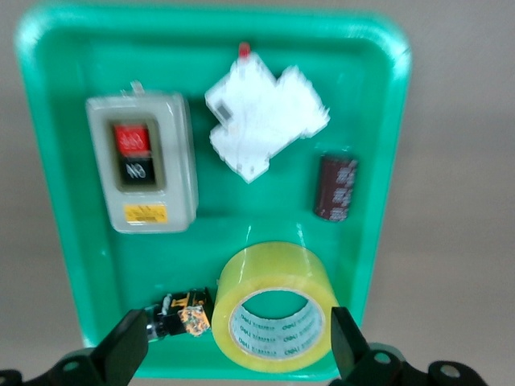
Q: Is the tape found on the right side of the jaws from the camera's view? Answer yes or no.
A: yes
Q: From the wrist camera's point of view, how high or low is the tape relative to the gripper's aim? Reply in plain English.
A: From the hand camera's perspective, the tape is offset from the gripper centerline by 8.9 cm down.
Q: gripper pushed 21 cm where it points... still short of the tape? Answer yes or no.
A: no
